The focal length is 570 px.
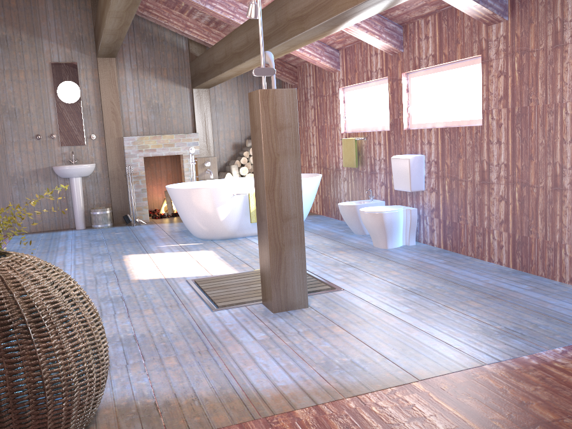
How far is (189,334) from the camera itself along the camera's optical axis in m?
3.48

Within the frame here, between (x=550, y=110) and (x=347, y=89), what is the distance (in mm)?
3472

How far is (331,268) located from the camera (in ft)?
16.3

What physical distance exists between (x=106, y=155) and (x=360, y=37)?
14.5 ft

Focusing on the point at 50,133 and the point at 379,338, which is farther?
the point at 50,133

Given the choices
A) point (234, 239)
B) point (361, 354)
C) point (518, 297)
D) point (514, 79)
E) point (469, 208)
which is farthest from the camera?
point (234, 239)

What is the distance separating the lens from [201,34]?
810cm

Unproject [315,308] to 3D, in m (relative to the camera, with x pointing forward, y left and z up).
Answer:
(3.86, -0.20, -0.64)

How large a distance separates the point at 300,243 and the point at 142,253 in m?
2.89

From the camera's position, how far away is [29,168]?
816cm

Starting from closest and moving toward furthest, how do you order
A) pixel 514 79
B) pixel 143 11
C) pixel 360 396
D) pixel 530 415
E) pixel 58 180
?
pixel 530 415 < pixel 360 396 < pixel 514 79 < pixel 143 11 < pixel 58 180

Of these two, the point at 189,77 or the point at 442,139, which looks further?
the point at 189,77

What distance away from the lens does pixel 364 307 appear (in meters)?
3.81

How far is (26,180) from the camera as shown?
8.16 metres

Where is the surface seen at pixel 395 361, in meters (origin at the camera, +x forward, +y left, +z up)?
(2.89, -0.56, -0.75)

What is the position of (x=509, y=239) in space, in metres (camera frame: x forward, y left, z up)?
(4.58, -1.81, -0.21)

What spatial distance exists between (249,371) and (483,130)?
3029mm

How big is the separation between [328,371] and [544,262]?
90.2 inches

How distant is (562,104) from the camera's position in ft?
12.9

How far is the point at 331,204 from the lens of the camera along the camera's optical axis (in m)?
7.90

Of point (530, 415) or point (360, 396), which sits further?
point (360, 396)

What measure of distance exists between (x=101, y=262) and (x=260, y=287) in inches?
85.4

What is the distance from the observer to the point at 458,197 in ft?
16.9
